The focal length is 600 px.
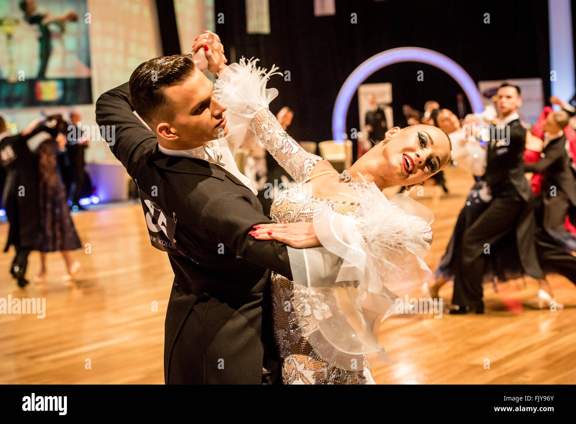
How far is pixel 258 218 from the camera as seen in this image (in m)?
1.30

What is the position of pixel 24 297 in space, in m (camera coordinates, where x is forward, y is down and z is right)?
(5.46, 0.77, -2.39)

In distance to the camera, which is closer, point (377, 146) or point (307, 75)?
point (377, 146)

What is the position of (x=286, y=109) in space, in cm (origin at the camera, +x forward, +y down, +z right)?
(732, -125, -2)

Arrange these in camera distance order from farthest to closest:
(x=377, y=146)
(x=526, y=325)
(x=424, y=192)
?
(x=424, y=192)
(x=526, y=325)
(x=377, y=146)

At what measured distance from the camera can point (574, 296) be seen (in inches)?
196

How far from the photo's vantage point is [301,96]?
1310 centimetres

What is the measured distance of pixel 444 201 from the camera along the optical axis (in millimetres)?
10672

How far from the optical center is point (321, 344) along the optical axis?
141 cm

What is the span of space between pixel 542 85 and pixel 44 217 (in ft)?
38.5

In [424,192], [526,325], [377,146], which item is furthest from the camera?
[424,192]

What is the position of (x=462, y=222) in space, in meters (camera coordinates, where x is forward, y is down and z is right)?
(4.79, 0.08, 1.39)

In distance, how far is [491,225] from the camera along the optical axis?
459cm

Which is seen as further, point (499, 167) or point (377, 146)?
point (499, 167)

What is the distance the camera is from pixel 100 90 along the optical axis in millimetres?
12312

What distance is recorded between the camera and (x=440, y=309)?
4.78 metres

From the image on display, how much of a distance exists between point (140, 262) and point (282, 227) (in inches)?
227

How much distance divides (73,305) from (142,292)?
0.60 meters

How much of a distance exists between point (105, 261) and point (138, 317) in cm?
234

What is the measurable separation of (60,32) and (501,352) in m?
10.9

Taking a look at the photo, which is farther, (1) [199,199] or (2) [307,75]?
(2) [307,75]

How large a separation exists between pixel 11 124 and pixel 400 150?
37.1 feet

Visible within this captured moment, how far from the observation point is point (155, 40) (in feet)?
42.5
